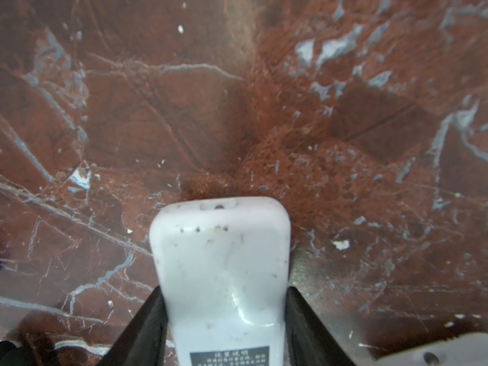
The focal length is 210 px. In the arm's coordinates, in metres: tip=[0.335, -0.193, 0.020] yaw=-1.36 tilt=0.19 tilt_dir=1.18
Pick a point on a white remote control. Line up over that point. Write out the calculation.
White remote control: pixel (219, 269)
Where the gripper would land: (227, 301)
Offset right in the picture: about -0.002 m
Offset up in the picture: about 0.025 m
Picture right, in the arm's axes = (cos(yaw), sin(yaw)) = (cos(-1.36), sin(-1.36)) = (0.209, -0.978)
Picture up, in the arm's axes = (-sin(yaw), cos(yaw)) = (0.978, 0.209)
Move = offset right * picture right + offset up * picture up = -0.002 * (0.209, -0.978) + 0.025 * (0.978, 0.209) = (0.024, 0.007) m
Target = tip + move = (0.335, -0.193) + (0.024, 0.007) = (0.359, -0.186) m
Distance to move = sqrt(0.024^2 + 0.007^2) = 0.025 m
Lined up to begin with (within 0.02 m)? 0.025 >= 0.02, so no
